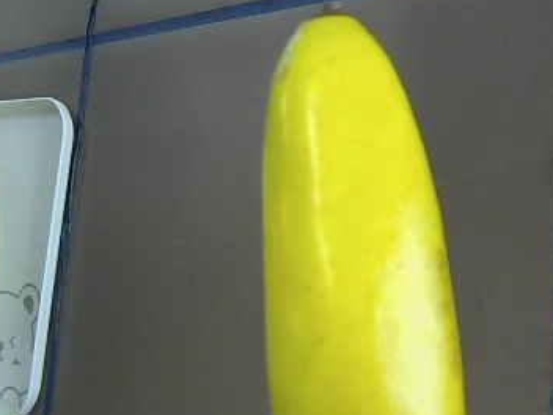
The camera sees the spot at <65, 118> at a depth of 60.2 centimetres.
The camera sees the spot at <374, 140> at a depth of 12.9 centimetres.
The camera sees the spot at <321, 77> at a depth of 13.4 centimetres.
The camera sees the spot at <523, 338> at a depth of 35.2 centimetres.
